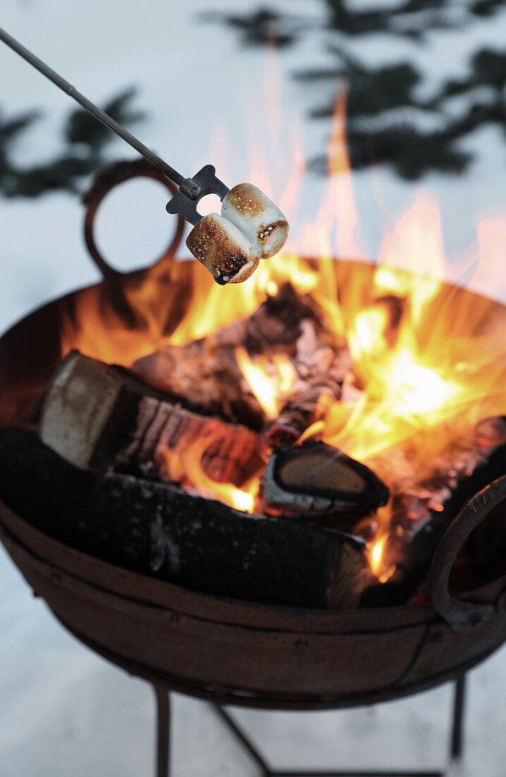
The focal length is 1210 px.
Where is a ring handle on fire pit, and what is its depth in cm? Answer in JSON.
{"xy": [104, 189], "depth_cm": 136.1}
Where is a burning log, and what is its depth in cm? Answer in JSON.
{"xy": [135, 426], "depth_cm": 121.7}
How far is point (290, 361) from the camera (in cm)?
138.7
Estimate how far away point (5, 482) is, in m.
1.19
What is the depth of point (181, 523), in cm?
112.8
